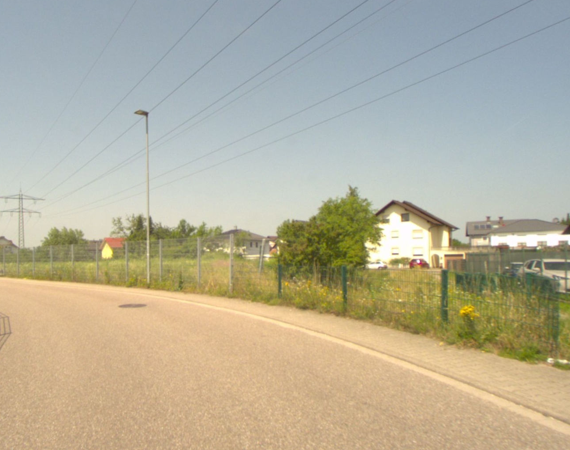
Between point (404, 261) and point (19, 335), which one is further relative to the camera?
point (404, 261)

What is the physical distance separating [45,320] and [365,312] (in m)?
7.85

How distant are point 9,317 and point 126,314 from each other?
3357 mm

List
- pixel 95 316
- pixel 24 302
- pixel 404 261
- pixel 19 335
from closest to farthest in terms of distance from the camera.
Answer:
pixel 19 335 → pixel 95 316 → pixel 24 302 → pixel 404 261

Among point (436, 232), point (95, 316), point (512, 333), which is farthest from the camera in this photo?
point (436, 232)

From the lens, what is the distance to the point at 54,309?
1106 centimetres

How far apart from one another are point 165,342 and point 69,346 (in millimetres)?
1796

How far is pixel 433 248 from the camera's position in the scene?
227 feet

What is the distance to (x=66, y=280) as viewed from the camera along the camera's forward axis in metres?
20.1

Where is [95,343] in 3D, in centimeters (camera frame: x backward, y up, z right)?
(-693, -225, -359)

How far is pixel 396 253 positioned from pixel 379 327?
214 ft

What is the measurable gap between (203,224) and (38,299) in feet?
174

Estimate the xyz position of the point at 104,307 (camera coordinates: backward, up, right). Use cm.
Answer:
(-1165, -257, -570)

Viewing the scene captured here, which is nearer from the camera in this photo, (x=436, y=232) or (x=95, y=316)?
(x=95, y=316)

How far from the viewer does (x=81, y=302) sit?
12.6m

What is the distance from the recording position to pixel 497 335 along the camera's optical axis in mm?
6447

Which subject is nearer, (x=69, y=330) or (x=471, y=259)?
(x=69, y=330)

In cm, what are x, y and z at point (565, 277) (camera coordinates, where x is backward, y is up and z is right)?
(-1976, -229, 1108)

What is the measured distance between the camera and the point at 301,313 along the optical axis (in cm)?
1016

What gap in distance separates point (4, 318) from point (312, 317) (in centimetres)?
821

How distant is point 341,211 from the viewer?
39.0 meters

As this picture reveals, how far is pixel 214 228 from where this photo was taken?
67210 millimetres

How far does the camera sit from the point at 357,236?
36.7 m
